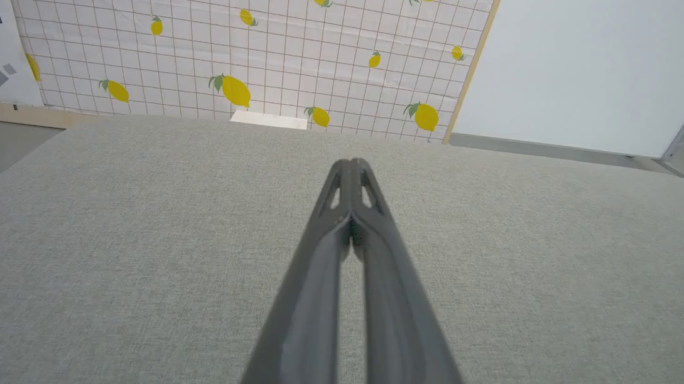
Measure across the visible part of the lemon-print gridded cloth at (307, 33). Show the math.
Actual size: about 115.4 cm
Opposite edges: (14, 9), (475, 48)
Apparent size = sqrt((475 - 14)^2 + (48 - 9)^2) = 463 px
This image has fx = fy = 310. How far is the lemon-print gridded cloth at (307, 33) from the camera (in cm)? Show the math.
Depth = focal length * actual size / apparent size = 310 * 115.4 / 463 = 77.3 cm
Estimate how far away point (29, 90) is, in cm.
81.5
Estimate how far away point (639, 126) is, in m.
1.152
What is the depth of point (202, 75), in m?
0.819
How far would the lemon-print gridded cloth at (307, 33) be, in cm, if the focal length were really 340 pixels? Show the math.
Depth = focal length * actual size / apparent size = 340 * 115.4 / 463 = 84.7 cm
